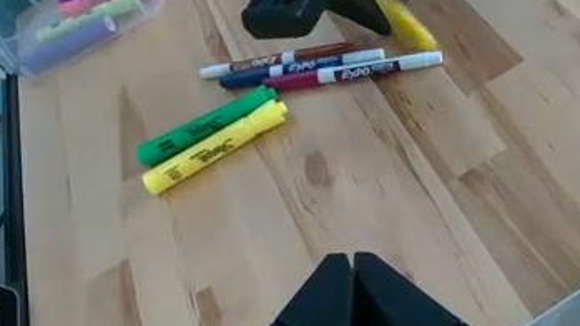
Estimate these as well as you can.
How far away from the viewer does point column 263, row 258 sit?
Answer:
13.9 inches
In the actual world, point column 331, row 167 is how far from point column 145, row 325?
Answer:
6.6 inches
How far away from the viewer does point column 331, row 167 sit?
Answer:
14.5 inches
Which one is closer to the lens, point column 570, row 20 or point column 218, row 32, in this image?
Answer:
point column 570, row 20
